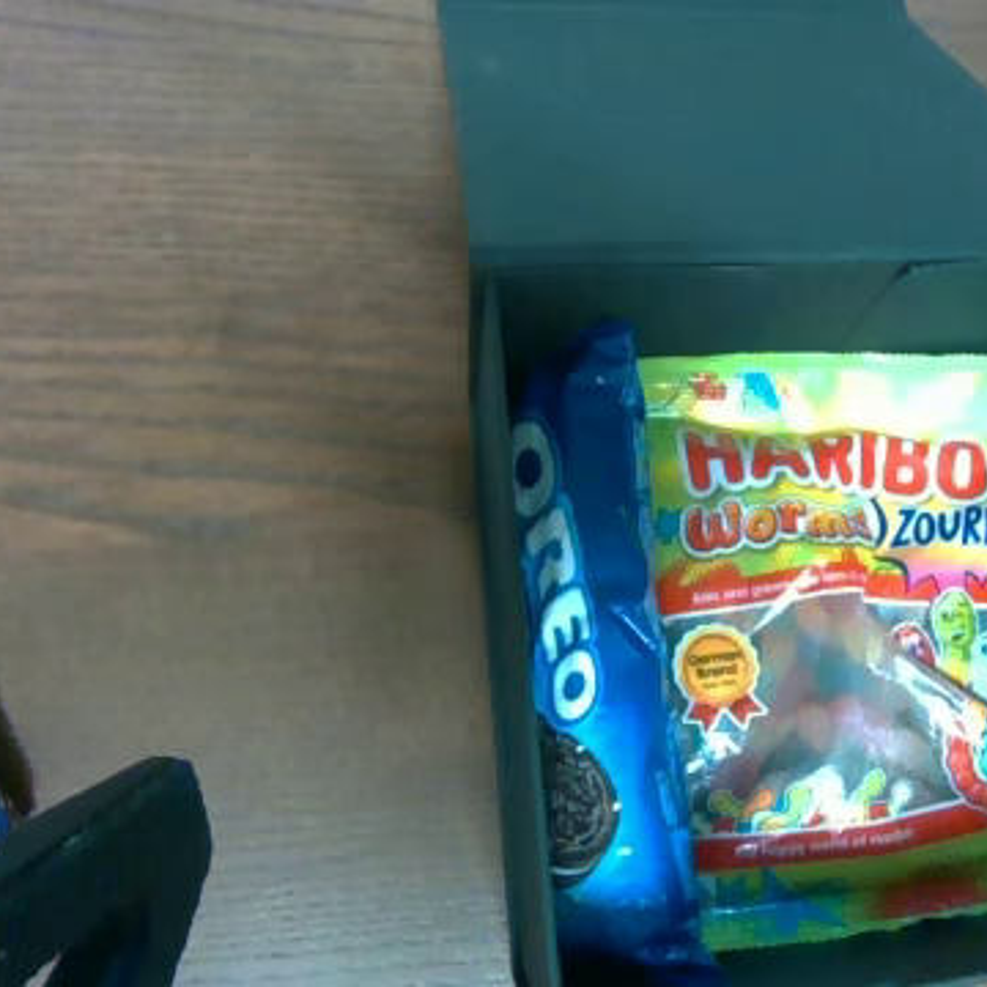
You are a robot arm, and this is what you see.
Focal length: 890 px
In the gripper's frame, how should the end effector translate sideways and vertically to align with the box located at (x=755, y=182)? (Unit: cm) Move the gripper 4.4 cm to the right and 3.9 cm up.
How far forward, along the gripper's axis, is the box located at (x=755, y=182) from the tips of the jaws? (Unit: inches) About 8.2 in, forward only.
